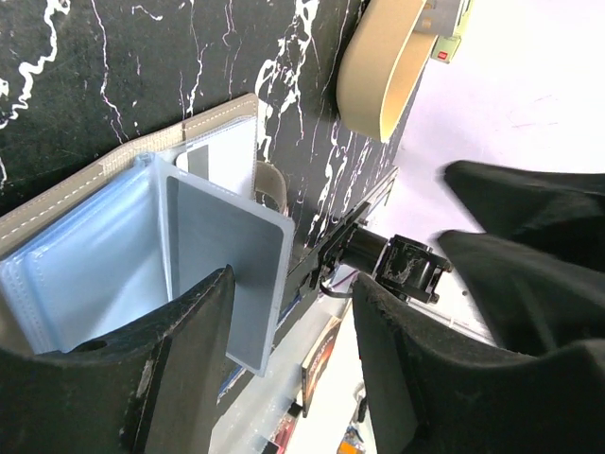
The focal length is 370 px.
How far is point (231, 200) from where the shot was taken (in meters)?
0.133

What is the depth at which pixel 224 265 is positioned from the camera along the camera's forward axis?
5.91 inches

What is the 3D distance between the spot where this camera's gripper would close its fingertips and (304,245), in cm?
25.9

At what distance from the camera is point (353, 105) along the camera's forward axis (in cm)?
29.3

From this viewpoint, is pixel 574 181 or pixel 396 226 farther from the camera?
pixel 396 226

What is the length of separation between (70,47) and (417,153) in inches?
28.55

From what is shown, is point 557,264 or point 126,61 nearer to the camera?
point 126,61

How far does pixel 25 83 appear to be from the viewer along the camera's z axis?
0.098 meters

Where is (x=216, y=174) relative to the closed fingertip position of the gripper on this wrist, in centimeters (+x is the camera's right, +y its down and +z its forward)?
(-3.7, -4.5, 2.9)

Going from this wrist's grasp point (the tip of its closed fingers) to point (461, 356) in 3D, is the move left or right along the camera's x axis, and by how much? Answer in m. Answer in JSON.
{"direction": "right", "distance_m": 0.031}

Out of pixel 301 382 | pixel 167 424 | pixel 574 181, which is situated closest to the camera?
pixel 167 424

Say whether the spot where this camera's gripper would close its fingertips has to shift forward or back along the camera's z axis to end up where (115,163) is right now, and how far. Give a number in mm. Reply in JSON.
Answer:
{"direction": "back", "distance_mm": 21}

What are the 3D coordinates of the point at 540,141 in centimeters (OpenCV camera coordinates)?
(42.9, -15.5, 64.3)

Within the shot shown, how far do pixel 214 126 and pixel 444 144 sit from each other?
2.132ft

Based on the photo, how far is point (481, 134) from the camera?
681mm

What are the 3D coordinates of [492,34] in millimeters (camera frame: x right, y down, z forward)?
(329, -325, 611)

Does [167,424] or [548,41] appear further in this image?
[548,41]

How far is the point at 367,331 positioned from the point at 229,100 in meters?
0.129

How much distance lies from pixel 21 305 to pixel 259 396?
461mm

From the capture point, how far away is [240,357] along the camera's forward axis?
6.94 inches

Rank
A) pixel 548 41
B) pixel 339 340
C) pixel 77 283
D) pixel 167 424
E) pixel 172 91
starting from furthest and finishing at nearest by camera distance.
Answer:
pixel 339 340 > pixel 548 41 > pixel 172 91 > pixel 77 283 > pixel 167 424

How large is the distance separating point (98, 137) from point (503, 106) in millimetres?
703

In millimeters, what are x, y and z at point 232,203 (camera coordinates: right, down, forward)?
(-23, -9, 133)

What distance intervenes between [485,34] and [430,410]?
28.49 inches

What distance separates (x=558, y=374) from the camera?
3.6cm

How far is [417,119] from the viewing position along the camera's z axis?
722mm

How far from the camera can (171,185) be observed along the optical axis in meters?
0.144
